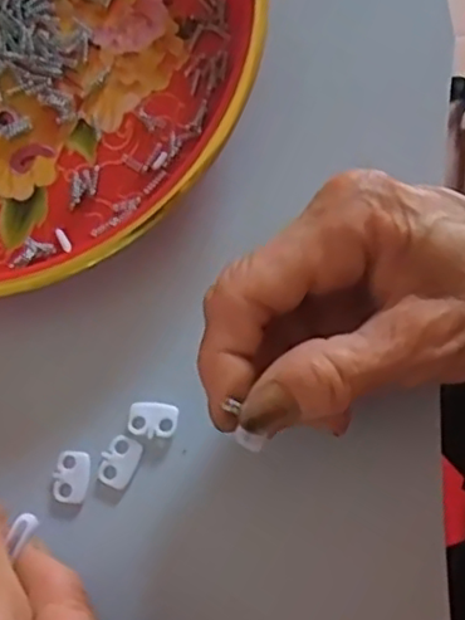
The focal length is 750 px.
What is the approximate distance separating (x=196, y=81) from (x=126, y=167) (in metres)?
0.044

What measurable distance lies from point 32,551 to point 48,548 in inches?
0.62

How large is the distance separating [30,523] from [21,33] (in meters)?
0.194

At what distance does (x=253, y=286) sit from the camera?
21.3 centimetres

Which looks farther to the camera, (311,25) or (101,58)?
(311,25)

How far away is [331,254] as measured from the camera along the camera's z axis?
0.215 m

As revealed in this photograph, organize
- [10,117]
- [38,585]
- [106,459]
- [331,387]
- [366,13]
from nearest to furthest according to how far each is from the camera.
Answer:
[331,387] → [38,585] → [106,459] → [10,117] → [366,13]

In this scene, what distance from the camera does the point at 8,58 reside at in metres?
0.305

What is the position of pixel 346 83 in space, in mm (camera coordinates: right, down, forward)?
(57, -113, 380)

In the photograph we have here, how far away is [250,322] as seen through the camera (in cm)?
21.6

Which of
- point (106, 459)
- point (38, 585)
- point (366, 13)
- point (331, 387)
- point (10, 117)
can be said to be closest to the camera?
point (331, 387)

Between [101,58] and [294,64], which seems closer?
[101,58]

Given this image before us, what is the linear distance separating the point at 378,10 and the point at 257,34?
0.107 meters

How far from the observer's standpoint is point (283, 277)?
214 mm

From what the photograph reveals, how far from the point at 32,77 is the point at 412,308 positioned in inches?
7.27

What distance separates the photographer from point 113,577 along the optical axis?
263mm

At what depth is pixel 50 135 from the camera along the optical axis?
0.982ft

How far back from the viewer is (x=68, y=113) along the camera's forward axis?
0.982ft

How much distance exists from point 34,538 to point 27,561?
0.053 ft

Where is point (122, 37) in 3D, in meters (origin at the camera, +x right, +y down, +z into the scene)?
(-0.045, -0.110, 0.306)

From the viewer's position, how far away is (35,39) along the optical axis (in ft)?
0.998

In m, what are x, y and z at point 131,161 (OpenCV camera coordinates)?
(-0.039, -0.058, 0.294)

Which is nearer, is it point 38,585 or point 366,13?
point 38,585
